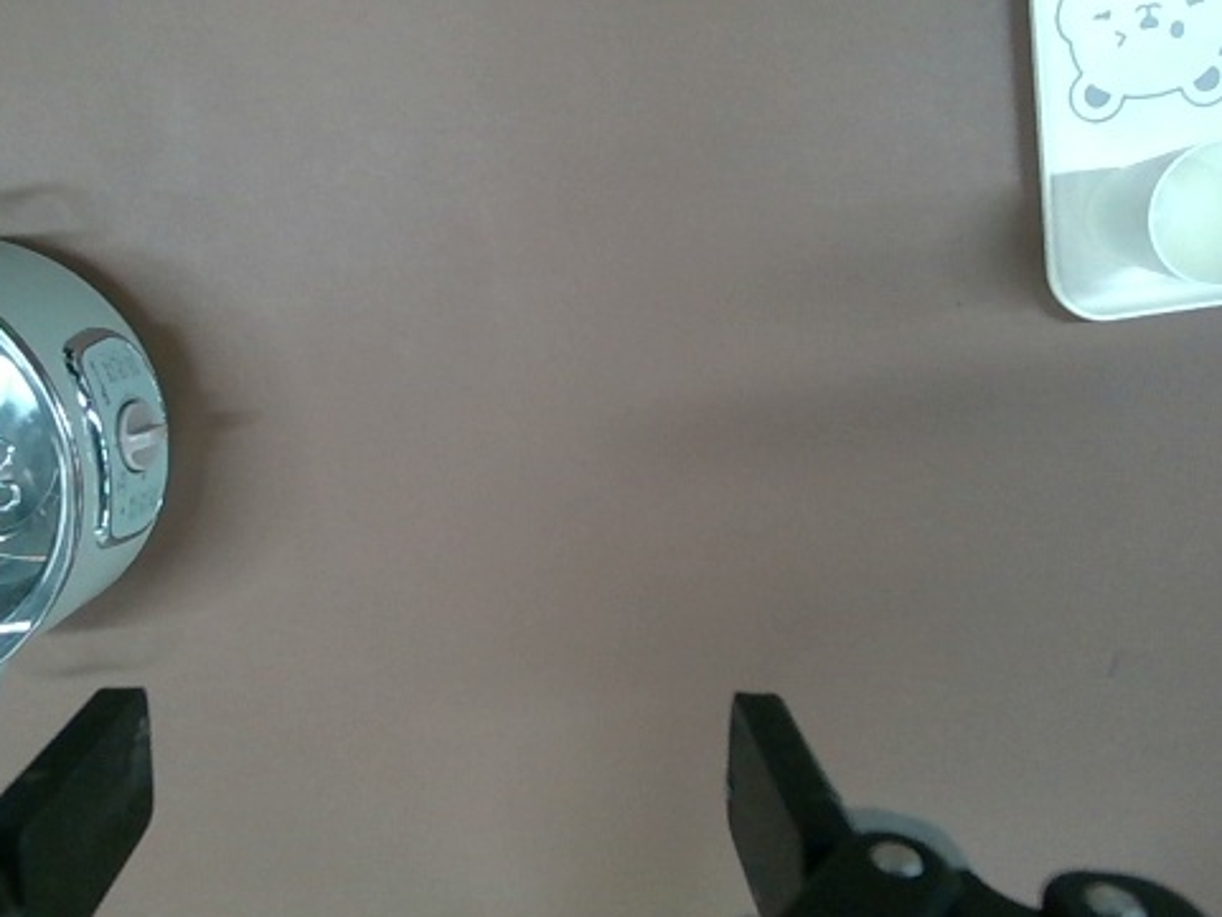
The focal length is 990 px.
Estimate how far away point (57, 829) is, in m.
0.120
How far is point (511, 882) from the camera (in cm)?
67.5
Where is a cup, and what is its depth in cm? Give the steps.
Location: (1208, 212)
Endpoints: (1196, 146), (1196, 280)
Apparent span = 280 − 146 = 134 px
Real span ≈ 7.7 cm
Depth = focal length × real span ÷ apparent span = 990 × 7.7 ÷ 134 = 56.9 cm
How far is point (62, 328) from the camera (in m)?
0.535
